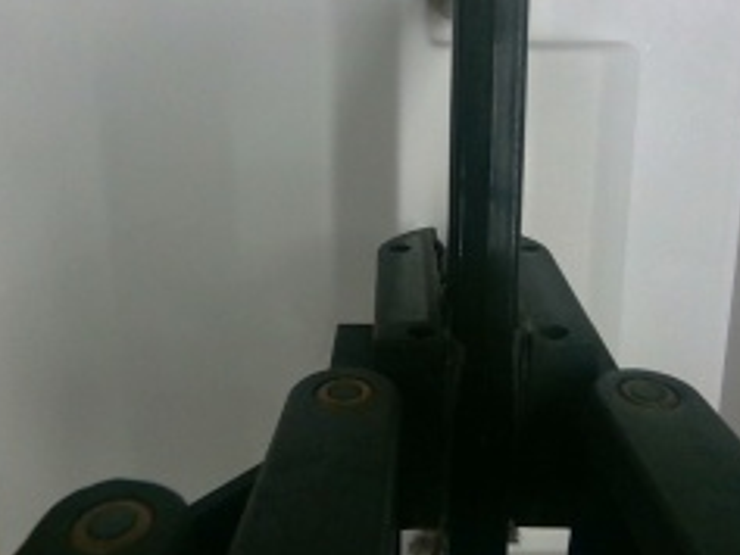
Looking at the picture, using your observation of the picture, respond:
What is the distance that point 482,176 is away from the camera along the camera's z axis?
8.0 cm

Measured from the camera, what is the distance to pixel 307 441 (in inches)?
2.69

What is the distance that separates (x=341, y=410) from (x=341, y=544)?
2.0 centimetres

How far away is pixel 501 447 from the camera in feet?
0.268

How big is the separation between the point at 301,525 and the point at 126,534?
0.015 m

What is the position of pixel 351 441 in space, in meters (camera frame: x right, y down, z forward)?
(-0.002, 0.016, 0.068)

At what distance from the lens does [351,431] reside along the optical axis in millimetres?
69

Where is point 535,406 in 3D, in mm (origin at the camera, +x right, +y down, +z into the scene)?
(20, 16, 81)

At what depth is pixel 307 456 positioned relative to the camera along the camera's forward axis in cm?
6.6

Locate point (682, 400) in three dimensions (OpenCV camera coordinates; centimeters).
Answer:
(3.4, 1.3, 7.2)

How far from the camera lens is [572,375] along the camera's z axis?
0.080 meters

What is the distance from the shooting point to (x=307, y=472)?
0.063 meters

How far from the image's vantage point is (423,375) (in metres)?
0.080

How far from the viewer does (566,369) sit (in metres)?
0.080
